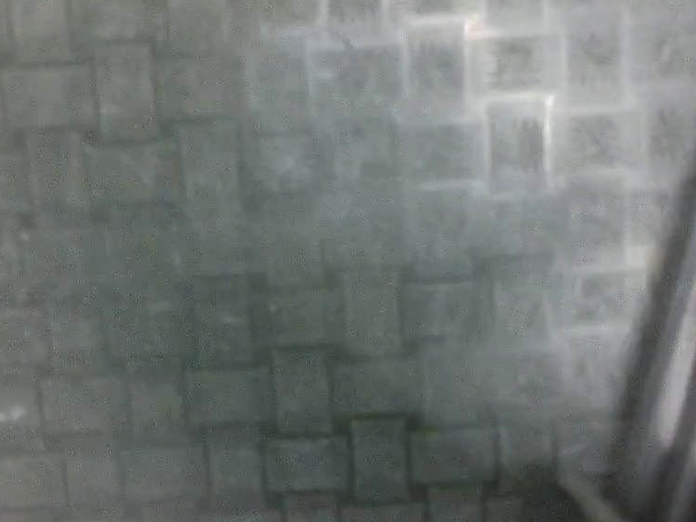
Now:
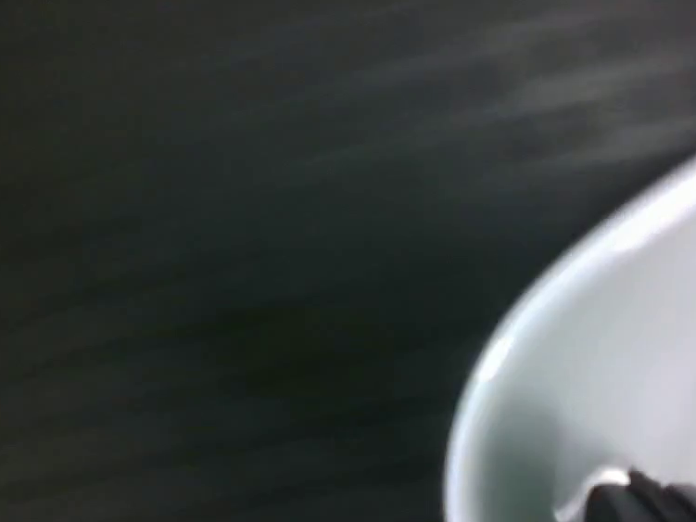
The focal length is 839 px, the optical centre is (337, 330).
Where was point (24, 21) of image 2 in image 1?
out of view
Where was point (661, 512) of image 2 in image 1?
on the gripper
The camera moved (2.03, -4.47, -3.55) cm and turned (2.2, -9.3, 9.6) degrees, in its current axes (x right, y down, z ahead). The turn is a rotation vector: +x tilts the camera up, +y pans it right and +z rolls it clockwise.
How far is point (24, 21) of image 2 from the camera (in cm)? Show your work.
Same point in image 1: out of view, so can't triangulate
Depth by eye ≈ 14.9 cm
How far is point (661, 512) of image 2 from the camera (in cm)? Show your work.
Same point in image 1: it moves with the camera, so can't triangulate
Depth by eye ≈ 10.1 cm
